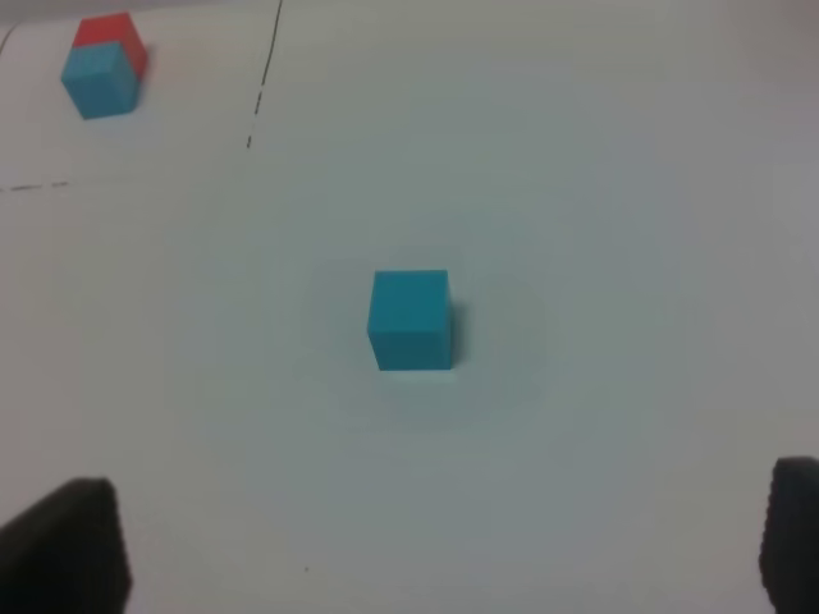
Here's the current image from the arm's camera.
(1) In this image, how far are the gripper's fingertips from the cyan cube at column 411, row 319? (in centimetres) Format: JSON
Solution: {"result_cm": 28.6}
